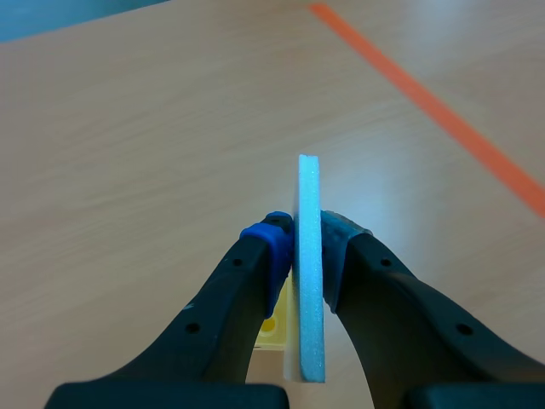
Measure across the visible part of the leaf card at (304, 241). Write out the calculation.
True size ≈ 7.0 cm
Opposite edges: (304, 155), (304, 382)
Size in pixels = 382 - 155 = 227 px
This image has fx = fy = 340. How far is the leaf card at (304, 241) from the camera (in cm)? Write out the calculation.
Distance from the camera = focal length × true size / size in pixels = 340 × 7.0 / 227 = 10.5 cm
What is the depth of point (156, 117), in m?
0.27
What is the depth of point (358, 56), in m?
0.30
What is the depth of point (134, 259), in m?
0.20
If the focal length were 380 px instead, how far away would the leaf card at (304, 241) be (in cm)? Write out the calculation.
Distance from the camera = focal length × true size / size in pixels = 380 × 7.0 / 227 = 11.7 cm
